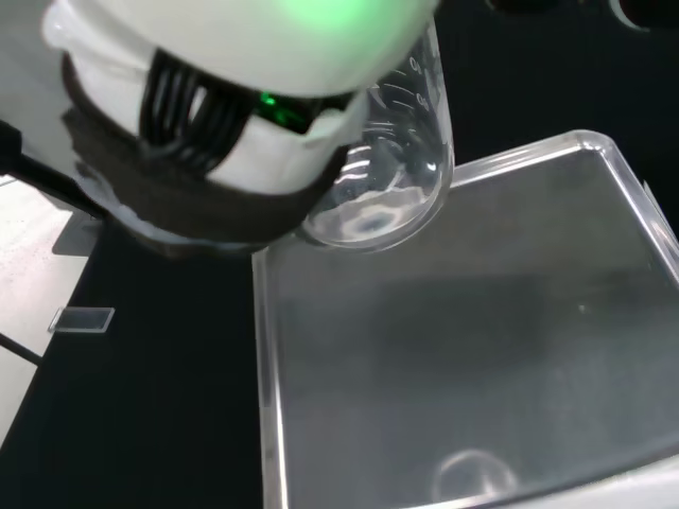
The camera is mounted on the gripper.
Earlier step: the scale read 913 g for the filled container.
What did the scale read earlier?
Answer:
The scale read 913 g for the filled container.
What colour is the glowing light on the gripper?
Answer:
Green
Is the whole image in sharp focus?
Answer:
No, the image looks somewhat soft, especially on the gripper close to the camera.
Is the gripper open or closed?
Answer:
I can't tell for sure, because the gripper's fingertips aren't clearly visible from this angle.
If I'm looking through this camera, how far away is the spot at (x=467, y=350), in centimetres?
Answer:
Maybe 27.9 centimetres.
